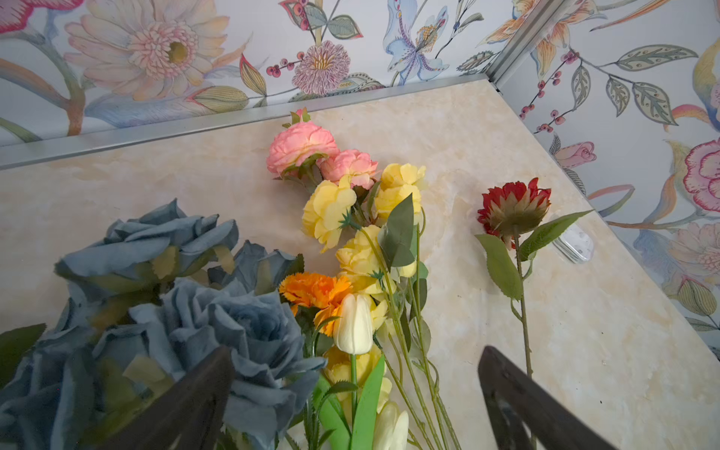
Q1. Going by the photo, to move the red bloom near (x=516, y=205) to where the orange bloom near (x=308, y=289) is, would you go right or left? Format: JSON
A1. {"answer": "left"}

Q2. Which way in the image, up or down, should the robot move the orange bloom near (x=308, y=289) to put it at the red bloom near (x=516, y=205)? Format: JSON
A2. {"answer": "up"}

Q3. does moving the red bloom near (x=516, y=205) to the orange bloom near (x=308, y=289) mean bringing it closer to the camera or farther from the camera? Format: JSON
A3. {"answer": "closer"}

